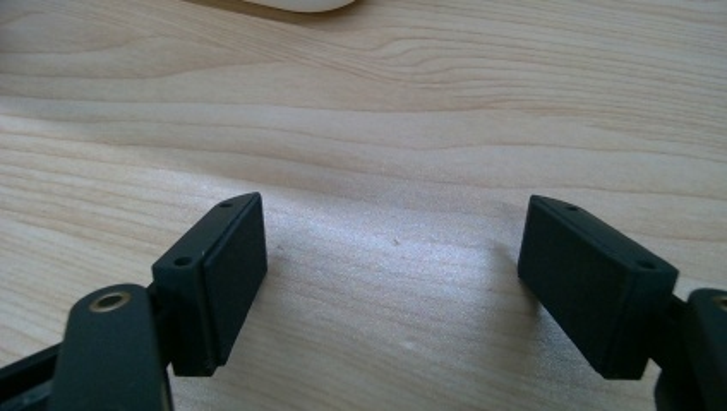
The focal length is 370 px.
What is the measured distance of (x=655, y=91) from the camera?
135mm

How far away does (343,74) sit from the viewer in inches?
5.43

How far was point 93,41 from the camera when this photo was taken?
0.146 meters

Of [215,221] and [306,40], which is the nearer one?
[215,221]

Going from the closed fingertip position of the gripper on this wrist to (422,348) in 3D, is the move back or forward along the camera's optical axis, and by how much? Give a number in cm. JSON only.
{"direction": "back", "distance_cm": 2.0}

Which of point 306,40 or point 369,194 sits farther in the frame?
point 306,40

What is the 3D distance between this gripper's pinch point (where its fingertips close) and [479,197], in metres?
0.028

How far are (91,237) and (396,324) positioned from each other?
0.295ft

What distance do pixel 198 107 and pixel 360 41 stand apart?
6.6 cm

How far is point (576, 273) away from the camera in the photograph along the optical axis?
0.071m

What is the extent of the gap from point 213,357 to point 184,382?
0.030 m

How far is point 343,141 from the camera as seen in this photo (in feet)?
0.403

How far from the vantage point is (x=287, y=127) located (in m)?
0.126

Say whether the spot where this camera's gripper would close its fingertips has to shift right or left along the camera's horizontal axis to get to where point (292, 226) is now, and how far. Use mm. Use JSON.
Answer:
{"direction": "left", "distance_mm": 29}

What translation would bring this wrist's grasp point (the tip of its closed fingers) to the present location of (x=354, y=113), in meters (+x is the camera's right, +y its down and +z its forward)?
(-0.012, -0.038, 0.016)

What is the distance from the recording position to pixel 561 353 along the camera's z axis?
0.092 m

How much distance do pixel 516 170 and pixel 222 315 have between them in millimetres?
95

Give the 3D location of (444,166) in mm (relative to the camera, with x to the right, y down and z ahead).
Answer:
(26, -12, 118)

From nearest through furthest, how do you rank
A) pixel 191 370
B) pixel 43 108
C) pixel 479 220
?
pixel 191 370 → pixel 479 220 → pixel 43 108

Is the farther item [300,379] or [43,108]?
[43,108]

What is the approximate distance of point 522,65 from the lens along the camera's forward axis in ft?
0.461

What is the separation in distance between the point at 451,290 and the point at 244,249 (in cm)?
5.5

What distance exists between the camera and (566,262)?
0.073m

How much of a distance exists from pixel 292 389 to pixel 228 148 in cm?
7.6

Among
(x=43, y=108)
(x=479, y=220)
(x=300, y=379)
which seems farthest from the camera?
(x=43, y=108)

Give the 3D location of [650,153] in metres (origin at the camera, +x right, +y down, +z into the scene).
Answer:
(0.095, -0.017, 0.121)

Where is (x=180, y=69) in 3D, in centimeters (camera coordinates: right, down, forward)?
(-6.8, -5.1, 13.9)
